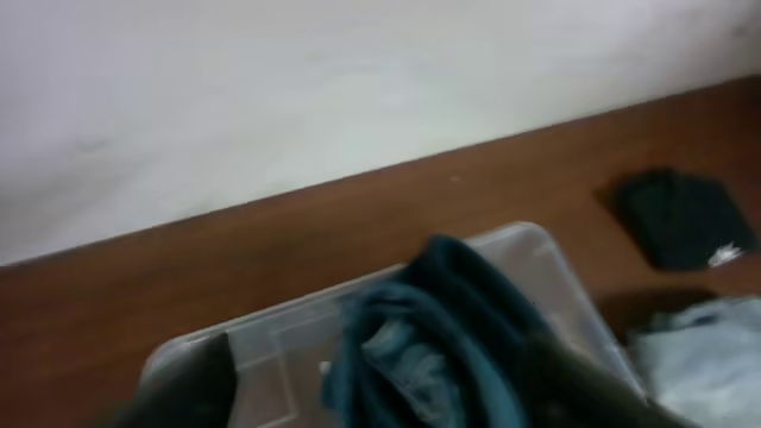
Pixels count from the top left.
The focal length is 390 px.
Input: How far is it from the fingertips to the container at column 297, row 320?
Output: 283 mm
